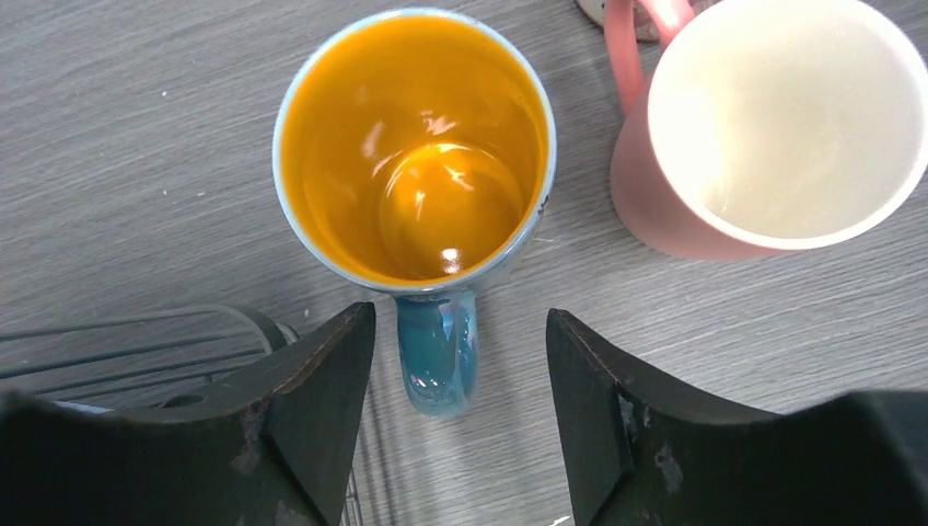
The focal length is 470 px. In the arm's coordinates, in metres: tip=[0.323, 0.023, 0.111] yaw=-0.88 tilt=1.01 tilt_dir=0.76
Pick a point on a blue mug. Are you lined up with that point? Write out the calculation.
Blue mug: pixel (417, 137)
Spot straight below the gripper: (458, 318)
Offset right in the image ≈ -0.021 m
Offset up in the image ≈ 0.074 m
Image right, in the arm's axes = (cos(yaw), sin(yaw)) = (cos(-0.88), sin(-0.88)) = (0.637, -0.771)
Image up, in the arm's axes = (-sin(yaw), cos(yaw)) = (0.771, 0.637)
Move = offset right × image right + offset up × image up = -0.021 × (0.637, -0.771) + 0.074 × (0.771, 0.637) = (0.044, 0.063) m
Target = tip + move = (0.323, 0.023) + (0.044, 0.063) = (0.367, 0.086) m
Length of the move = √(0.044² + 0.063²) = 0.077 m
Lined up (within 0.02 m)? 0.077 ≥ 0.02, so no
